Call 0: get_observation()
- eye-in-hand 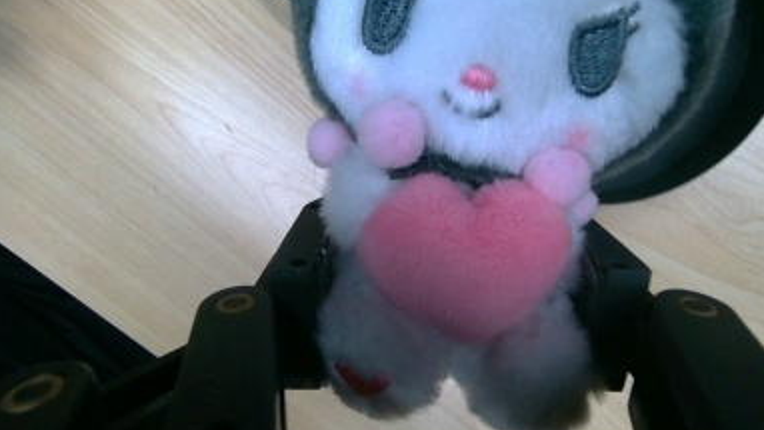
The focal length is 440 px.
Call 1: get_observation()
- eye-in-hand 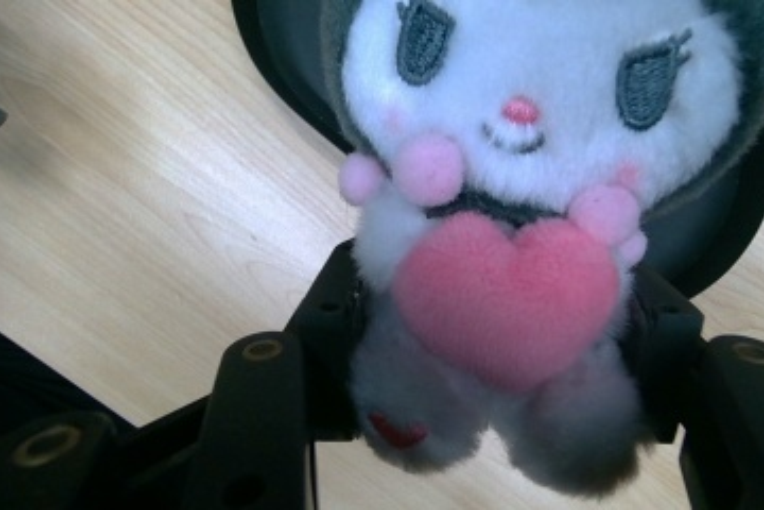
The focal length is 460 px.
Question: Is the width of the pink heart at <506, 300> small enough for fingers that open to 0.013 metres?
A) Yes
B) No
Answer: B)

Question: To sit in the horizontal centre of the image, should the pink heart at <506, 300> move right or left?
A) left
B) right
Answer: A)

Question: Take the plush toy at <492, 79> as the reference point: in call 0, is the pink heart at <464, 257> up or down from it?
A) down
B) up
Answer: A)

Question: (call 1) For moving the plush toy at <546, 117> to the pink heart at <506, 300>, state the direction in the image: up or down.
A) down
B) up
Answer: A)

